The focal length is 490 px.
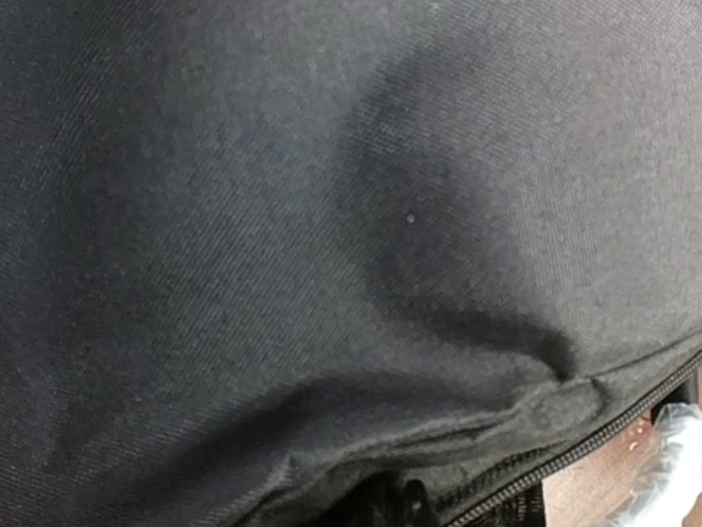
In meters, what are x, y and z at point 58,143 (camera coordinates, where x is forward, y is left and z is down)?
(0.057, 0.040, -0.016)

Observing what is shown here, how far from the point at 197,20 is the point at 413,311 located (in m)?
0.051

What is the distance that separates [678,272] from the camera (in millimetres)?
79

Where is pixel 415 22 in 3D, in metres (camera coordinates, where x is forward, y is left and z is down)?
(0.063, -0.009, -0.034)

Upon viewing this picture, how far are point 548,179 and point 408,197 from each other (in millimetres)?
23

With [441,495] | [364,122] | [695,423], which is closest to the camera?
[364,122]

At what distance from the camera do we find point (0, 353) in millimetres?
60

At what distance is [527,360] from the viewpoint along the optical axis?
77 millimetres

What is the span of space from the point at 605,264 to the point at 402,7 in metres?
0.053

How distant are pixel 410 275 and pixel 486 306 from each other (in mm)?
13

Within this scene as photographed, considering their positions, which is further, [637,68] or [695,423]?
[695,423]

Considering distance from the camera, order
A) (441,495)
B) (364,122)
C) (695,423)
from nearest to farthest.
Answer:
1. (364,122)
2. (441,495)
3. (695,423)

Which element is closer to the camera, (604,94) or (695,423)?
(604,94)

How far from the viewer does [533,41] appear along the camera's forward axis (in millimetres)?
65

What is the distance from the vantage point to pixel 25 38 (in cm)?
5.4

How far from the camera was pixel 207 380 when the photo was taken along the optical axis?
65mm

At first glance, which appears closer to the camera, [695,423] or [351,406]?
[351,406]

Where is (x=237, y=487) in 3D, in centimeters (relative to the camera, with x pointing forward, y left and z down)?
(6.5, 1.7, 3.3)

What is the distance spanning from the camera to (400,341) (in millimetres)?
72

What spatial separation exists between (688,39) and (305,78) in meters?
0.073

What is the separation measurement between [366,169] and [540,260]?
3.0 centimetres

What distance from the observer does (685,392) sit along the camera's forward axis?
129mm

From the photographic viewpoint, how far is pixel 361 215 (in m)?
0.067
